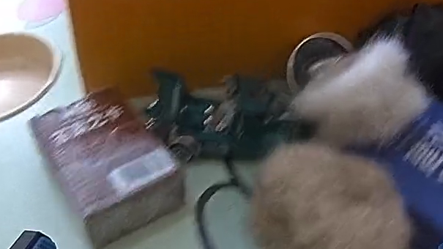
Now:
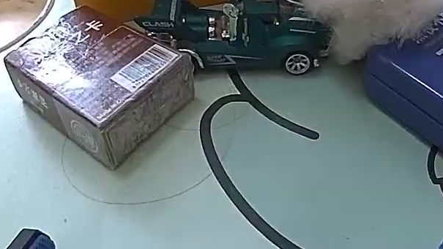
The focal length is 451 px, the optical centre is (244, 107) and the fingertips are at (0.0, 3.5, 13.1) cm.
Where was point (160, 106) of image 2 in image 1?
[146, 209]
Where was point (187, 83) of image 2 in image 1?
[176, 190]
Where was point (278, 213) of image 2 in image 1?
out of view
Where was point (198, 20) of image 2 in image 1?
[196, 109]
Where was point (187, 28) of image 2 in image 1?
[186, 117]
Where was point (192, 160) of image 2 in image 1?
[187, 243]
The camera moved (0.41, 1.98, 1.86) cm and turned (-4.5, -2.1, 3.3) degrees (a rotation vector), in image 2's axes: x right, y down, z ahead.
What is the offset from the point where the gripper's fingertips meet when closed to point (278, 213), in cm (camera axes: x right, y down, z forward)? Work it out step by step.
Match in image 1: out of view, so can't triangulate
Depth ≈ 12.5 cm
Right of the camera = (x - centre x) · depth / focal length = (278 - 244) · 12.5 / 451 = 0.9 cm
Down from the camera = (y - centre y) · depth / focal length = (213 - 107) · 12.5 / 451 = 2.9 cm
From the fingertips = (right, down, depth) - fingertips = (0.9, 2.9, 12.5) - (0.0, 3.5, 13.1) = (0.9, -0.6, -0.6) cm
Between the fingers? yes
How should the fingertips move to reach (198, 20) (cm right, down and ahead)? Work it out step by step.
Match in image 1: (196, 109)
Lens distortion: small
Without the rotation = (196, 109) rotated by (4.5, 2.1, -3.3) degrees = (212, 76)
Parallax in y = 76 - 20 = 56 px
Pixels from centre = 76 - 107 = -31 px
Depth = (focal length · move down - pixels from centre · move ahead) / parallax = (451 · 1.98 - (-31) · 1.86) / 56 = (892.98 - (-57.66)) / 56 = 950.64 / 56 = 17.0 cm
Right of the camera = (x - centre x) · depth / focal length = (198 - 244) · 17.0 / 451 = -1.7 cm
Down from the camera = (y - centre y) · depth / focal length = (20 - 107) · 17.0 / 451 = -3.3 cm
From the fingertips = (right, down, depth) - fingertips = (-1.7, -3.3, 17.0) - (0.0, 3.5, 13.1) = (-1.7, -6.8, 3.9) cm
Between the fingers? no
